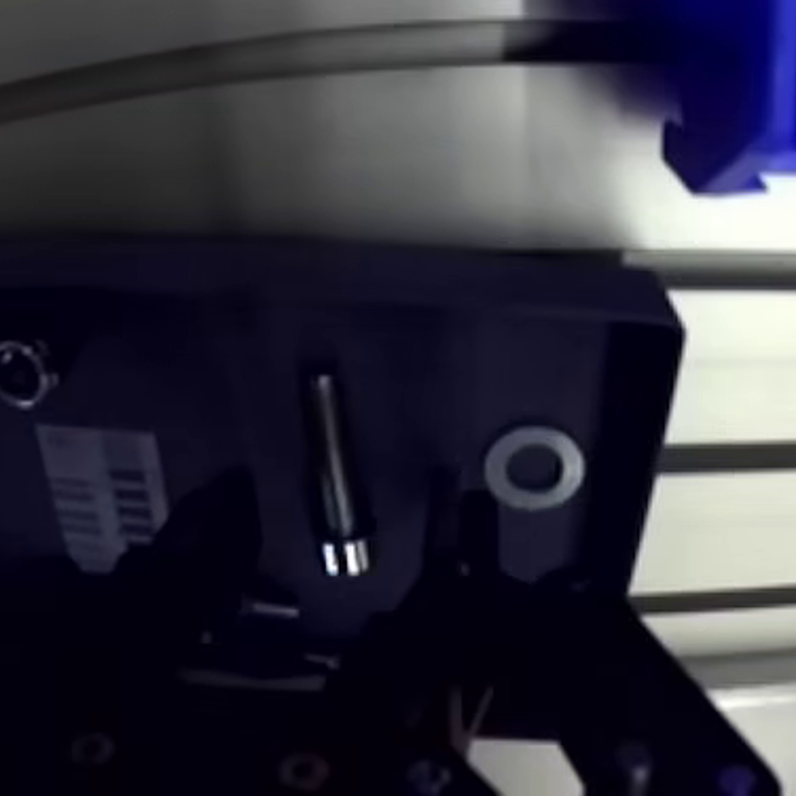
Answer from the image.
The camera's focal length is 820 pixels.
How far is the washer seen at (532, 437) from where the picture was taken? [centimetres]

18.5 centimetres, roughly.

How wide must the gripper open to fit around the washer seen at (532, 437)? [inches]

Maybe 0.9 inches.

